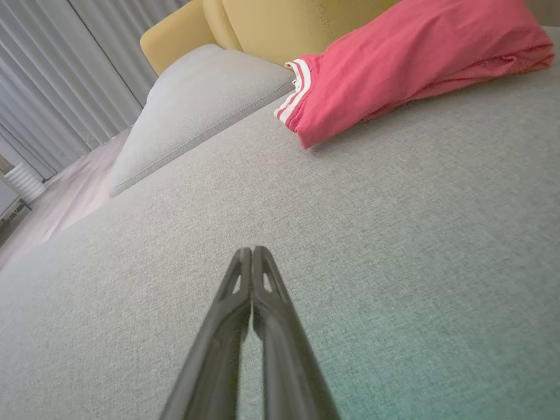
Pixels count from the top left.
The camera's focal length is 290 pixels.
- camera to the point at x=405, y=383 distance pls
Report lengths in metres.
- I'd say 0.130 m.
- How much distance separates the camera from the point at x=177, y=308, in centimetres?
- It's roughly 19.6 cm from the lens.
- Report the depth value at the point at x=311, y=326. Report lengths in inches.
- Close to 6.2 in.
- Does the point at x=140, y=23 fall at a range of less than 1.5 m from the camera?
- no
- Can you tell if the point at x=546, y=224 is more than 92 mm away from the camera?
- yes
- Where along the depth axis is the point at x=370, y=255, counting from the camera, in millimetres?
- Close to 176 mm.
